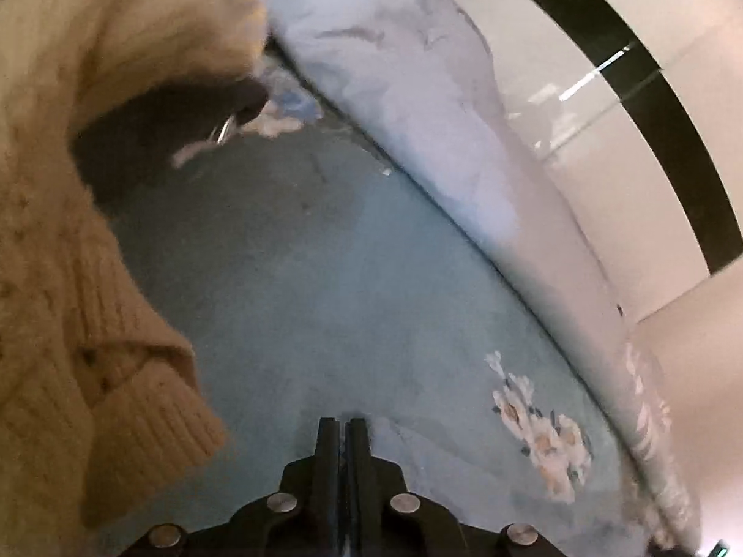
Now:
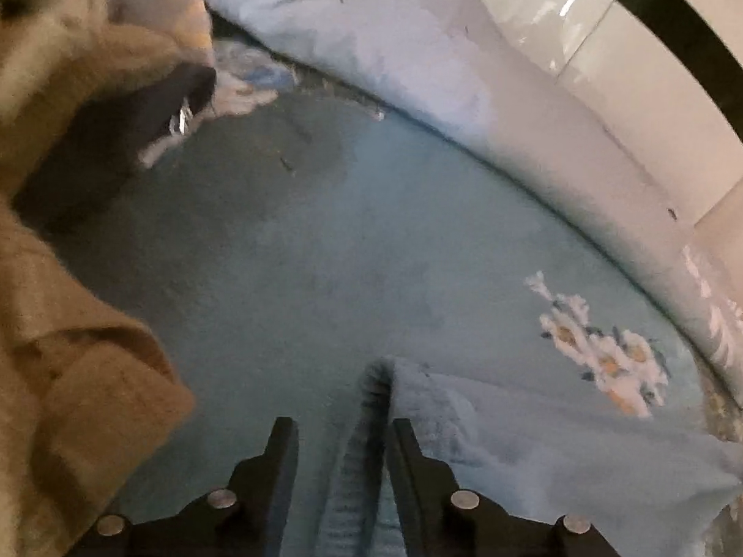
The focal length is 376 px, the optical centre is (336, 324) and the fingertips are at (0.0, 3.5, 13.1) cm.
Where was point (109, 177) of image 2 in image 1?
[141, 165]
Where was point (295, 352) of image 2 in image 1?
[296, 394]
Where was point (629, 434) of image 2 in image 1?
[551, 505]
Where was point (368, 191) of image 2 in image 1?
[371, 246]
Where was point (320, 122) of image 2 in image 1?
[336, 164]
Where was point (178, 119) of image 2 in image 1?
[221, 128]
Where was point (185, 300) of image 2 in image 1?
[200, 318]
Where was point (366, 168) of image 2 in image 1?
[372, 223]
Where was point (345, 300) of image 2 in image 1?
[343, 351]
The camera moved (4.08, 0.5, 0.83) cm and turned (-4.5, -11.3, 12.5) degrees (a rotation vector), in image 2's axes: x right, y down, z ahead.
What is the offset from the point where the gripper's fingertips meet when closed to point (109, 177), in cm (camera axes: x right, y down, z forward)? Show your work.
Match in image 1: (141, 165)
Lens distortion: too large to triangulate
Estimated depth ≈ 16.5 cm
Right of the camera ≈ -12.3 cm
Down from the camera ≈ -8.0 cm
From the fingertips = (right, down, depth) − fingertips = (-12.3, -8.0, 16.5) − (0.0, 3.5, 13.1) = (-12.3, -11.5, 3.4) cm
Is that point where the fingertips would close? no
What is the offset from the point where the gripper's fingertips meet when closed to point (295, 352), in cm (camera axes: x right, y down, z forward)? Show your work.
Match in image 1: (296, 394)
Lens distortion: small
Corrected for the turn = (296, 394) rotated by (4.5, 11.3, -12.5) degrees = (383, 363)
Parallax in x = 383 − 295 = 88 px
Pixels from centre = 383 − 336 = 47 px
Depth = (focal length × move right − pixels from centre × move ahead) ÷ parallax = (376 × 4.08 − 47 × 0.83) ÷ 88 = (1534.08 − 39.01) ÷ 88 = 1495.07 ÷ 88 = 17.0 cm
Right of the camera = (x − centre x) × depth ÷ focal length = (295 − 336) × 17.0 ÷ 376 = -1.9 cm
Down from the camera = (y − centre y) × depth ÷ focal length = (352 − 324) × 17.0 ÷ 376 = 1.3 cm
From the fingertips = (right, down, depth) − fingertips = (-1.9, 1.3, 17.0) − (0.0, 3.5, 13.1) = (-1.9, -2.2, 3.9) cm
Is that point where the fingertips would close? no
